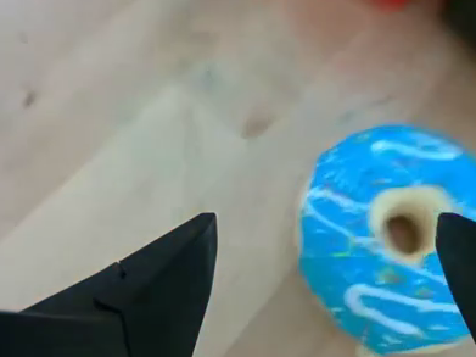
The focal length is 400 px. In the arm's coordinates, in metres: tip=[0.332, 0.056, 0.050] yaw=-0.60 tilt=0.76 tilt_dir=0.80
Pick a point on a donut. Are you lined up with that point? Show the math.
Donut: at (403, 233)
Spot straight below the gripper: (306, 245)
Error right in the picture: about 0.038 m
Error up in the picture: about 0.007 m
Picture right, in the arm's axes = (cos(yaw), sin(yaw)) = (cos(-0.60), sin(-0.60)) = (0.825, -0.565)
Picture up, in the arm's axes = (-sin(yaw), cos(yaw)) = (0.565, 0.825)
Move = error right * picture right + error up * picture up = 0.038 * (0.825, -0.565) + 0.007 * (0.565, 0.825) = (0.035, -0.016) m
Target = tip + move = (0.332, 0.056) + (0.035, -0.016) = (0.367, 0.040) m
Length of the move = sqrt(0.035^2 + (-0.016)^2) = 0.038 m
Lined up (within 0.02 m)? 0.038 >= 0.02, so no
